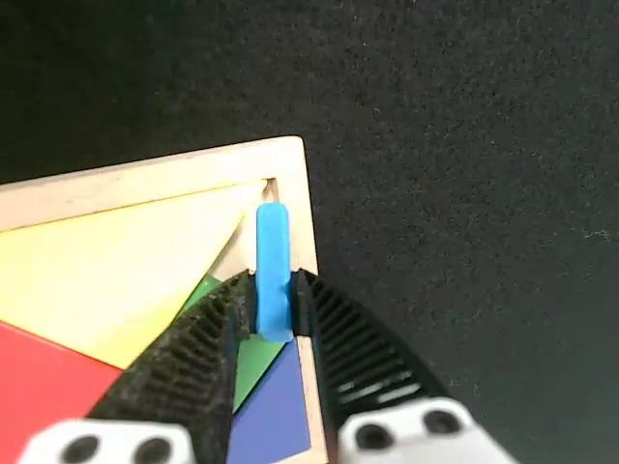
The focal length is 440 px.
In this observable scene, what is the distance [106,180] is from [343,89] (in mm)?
77

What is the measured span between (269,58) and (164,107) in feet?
0.112

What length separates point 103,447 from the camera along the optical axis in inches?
2.86

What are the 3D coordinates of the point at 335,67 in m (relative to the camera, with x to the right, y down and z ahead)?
(0.010, -0.050, 0.140)

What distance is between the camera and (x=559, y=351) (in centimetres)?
22.7

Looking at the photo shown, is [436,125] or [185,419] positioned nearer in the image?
[185,419]

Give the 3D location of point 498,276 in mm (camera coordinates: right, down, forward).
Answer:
(86, 23, 195)

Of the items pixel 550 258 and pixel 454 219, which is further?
pixel 550 258

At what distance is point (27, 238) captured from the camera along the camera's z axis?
0.389 feet

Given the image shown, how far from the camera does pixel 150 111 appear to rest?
0.124 m

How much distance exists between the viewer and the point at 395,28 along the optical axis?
0.471 ft

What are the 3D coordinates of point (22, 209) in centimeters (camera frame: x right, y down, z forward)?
(-7.4, -0.4, 11.6)

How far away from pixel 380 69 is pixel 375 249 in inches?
2.53

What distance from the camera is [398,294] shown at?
0.577 feet

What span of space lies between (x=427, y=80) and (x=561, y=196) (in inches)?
3.55

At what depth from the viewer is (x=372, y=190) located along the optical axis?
0.158 meters

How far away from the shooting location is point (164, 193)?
0.128 metres

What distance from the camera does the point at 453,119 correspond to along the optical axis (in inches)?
6.39

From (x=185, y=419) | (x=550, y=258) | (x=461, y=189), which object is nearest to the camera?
(x=185, y=419)

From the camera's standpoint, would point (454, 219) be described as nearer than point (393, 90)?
No

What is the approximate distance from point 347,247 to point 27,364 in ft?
0.350

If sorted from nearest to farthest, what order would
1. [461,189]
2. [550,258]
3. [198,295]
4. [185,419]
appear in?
[185,419] → [198,295] → [461,189] → [550,258]

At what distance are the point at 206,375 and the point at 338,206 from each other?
0.263 feet
